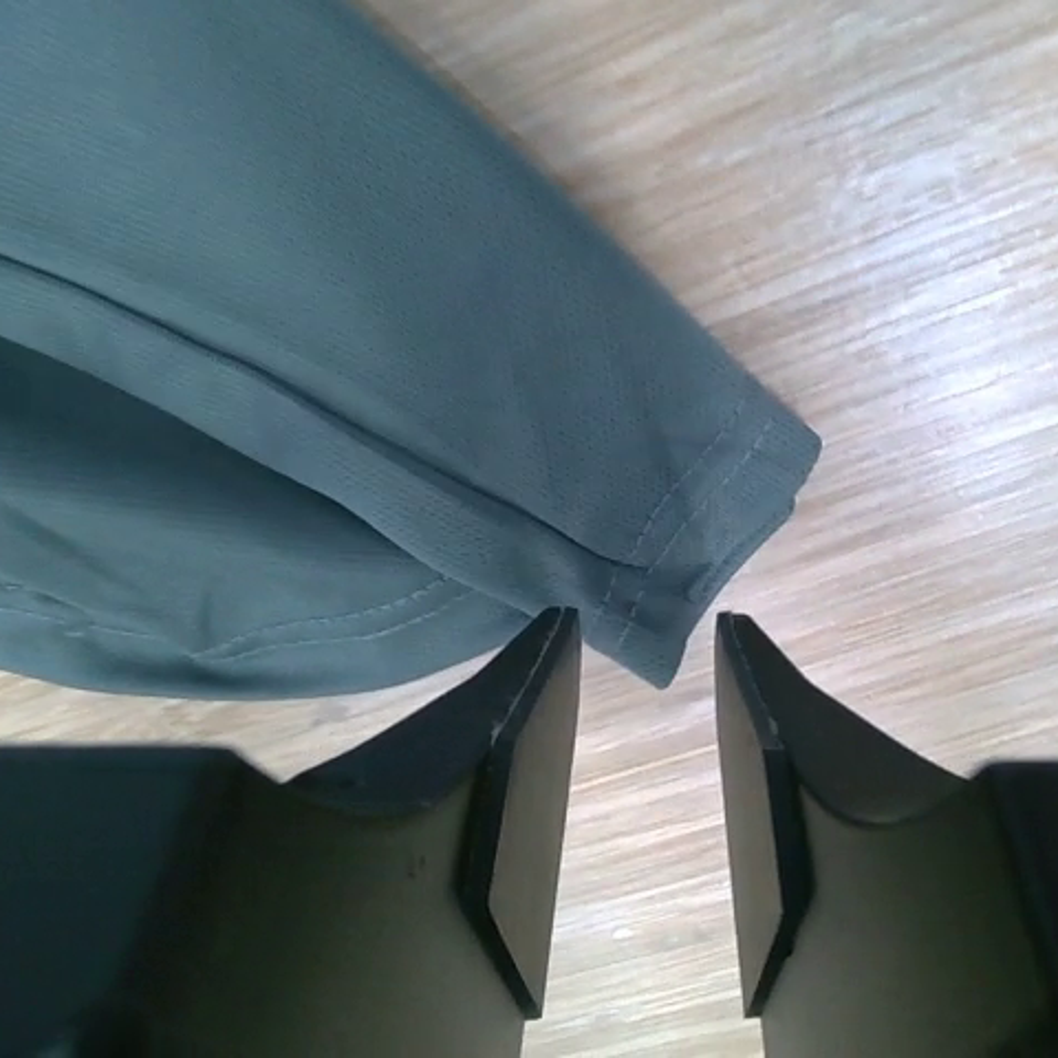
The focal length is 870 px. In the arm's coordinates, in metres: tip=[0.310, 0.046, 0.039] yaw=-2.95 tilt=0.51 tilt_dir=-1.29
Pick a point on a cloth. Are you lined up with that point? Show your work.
Cloth: pixel (318, 402)
Where the gripper would land: (649, 579)
Gap right in the picture ≈ -0.061 m
Gap up in the picture ≈ 0.035 m
Picture right, in the arm's axes = (cos(yaw), sin(yaw)) = (cos(-2.95), sin(-2.95)) = (-0.982, -0.190)
Picture up, in the arm's axes = (-sin(yaw), cos(yaw)) = (0.190, -0.982)
Move = gap right × picture right + gap up × picture up = -0.061 × (-0.982, -0.190) + 0.035 × (0.190, -0.982) = (0.067, -0.023) m
Target = tip + move = (0.310, 0.046) + (0.067, -0.023) = (0.377, 0.023) m
Length of the move = √(0.067² + (-0.023)²) = 0.071 m
Lined up (within 0.02 m)? 0.071 ≥ 0.02, so no
